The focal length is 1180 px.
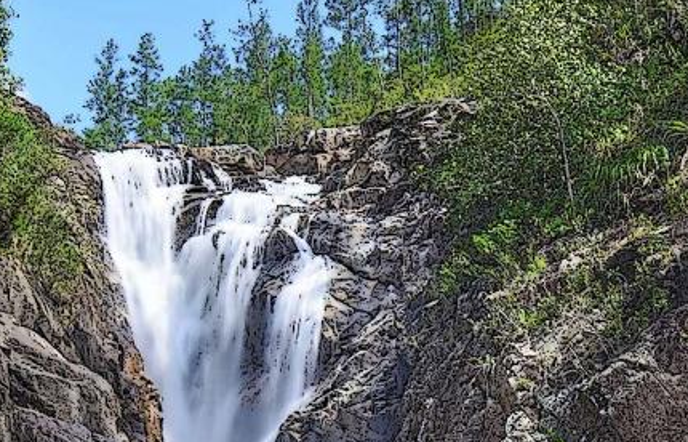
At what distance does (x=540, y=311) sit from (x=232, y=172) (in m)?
28.1

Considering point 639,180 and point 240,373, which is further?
point 240,373

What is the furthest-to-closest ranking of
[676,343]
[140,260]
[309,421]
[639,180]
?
[140,260] → [309,421] → [639,180] → [676,343]

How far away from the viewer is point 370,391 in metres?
38.2

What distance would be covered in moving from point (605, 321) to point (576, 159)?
8904 mm

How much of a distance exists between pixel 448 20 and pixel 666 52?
3866cm

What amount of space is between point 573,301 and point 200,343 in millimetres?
18617

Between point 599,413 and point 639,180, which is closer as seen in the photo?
point 599,413

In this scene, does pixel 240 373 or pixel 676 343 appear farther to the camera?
pixel 240 373

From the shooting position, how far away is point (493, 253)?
35029 millimetres

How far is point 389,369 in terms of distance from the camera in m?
38.8

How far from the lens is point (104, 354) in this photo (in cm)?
3801

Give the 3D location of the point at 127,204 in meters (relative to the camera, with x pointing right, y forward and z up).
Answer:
(-9.03, 50.02, 0.68)

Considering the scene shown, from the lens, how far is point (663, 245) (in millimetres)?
28151

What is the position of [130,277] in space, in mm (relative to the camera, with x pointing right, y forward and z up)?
(-8336, 46687, -2240)

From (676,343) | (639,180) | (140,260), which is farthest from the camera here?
(140,260)

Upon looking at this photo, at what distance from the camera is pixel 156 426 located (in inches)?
1537

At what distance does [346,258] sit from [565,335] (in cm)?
1648

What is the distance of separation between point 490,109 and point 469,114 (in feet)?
24.5

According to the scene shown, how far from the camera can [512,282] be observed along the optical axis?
106 feet

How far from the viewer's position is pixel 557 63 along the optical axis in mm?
34682

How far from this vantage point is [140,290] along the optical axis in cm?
4626

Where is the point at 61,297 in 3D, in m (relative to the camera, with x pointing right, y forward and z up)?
(-8.91, 37.81, -2.42)
